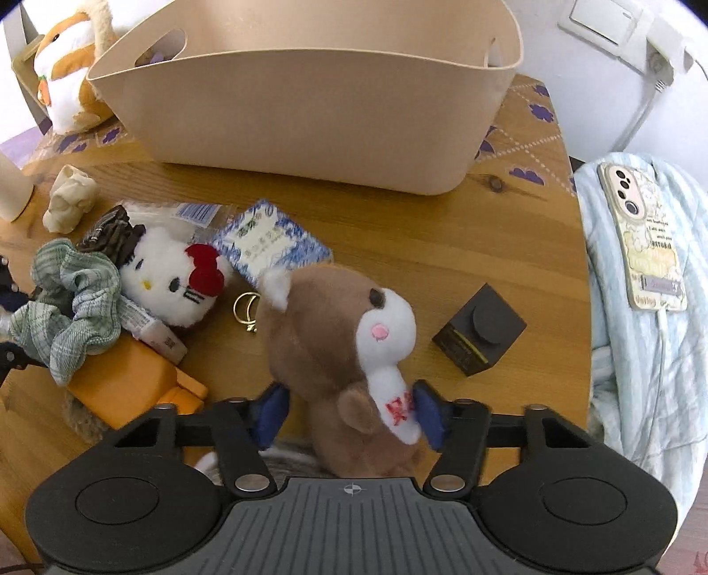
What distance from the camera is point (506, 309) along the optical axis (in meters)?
0.153

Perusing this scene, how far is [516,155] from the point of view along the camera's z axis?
238 millimetres

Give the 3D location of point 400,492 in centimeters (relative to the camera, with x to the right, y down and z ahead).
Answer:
(1.0, 3.4, 5.6)

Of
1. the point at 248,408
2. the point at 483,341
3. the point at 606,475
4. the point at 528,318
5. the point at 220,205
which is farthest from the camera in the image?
the point at 220,205

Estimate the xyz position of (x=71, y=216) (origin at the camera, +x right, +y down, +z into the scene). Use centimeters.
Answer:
(-24.7, -8.4, 21.1)

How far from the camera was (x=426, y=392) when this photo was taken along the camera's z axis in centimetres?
10.9

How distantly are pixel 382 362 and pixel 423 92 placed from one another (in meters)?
0.128

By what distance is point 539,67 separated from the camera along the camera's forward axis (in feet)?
0.848

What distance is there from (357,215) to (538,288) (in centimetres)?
13.5

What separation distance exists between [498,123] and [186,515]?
1.111 feet

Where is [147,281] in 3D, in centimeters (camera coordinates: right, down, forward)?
(-11.4, -1.6, 16.4)

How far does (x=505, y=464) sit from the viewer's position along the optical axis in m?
0.163

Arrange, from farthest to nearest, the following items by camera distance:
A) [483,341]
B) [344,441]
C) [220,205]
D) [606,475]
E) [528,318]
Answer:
[220,205]
[528,318]
[483,341]
[344,441]
[606,475]

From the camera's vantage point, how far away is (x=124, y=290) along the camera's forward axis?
6.47 inches

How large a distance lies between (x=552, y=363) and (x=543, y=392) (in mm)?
20

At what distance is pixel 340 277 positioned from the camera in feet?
0.376

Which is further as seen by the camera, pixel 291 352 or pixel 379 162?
pixel 379 162

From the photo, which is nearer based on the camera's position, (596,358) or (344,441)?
(344,441)

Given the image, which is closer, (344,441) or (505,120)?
(344,441)

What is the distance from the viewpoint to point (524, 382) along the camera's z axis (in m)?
0.180

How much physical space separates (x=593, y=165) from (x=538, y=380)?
249mm

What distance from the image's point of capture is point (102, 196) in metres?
0.256

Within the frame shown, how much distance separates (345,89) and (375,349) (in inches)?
5.18
